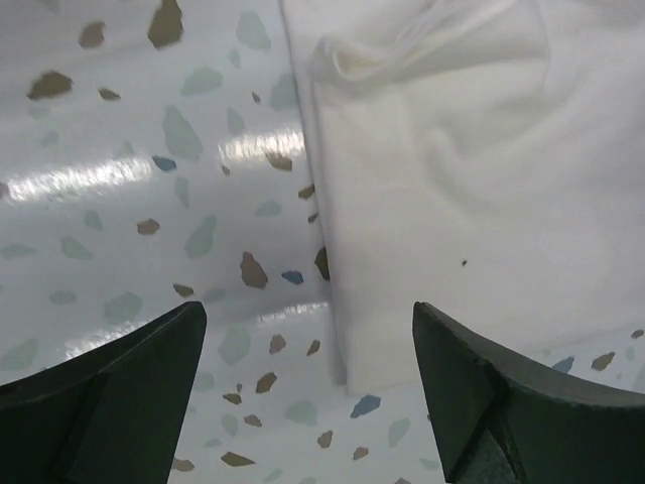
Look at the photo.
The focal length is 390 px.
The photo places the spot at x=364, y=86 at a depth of 20 cm.
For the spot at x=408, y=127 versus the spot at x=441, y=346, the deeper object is the spot at x=408, y=127.
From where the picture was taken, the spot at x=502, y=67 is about 22 cm away.
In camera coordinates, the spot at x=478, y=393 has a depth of 9 cm.
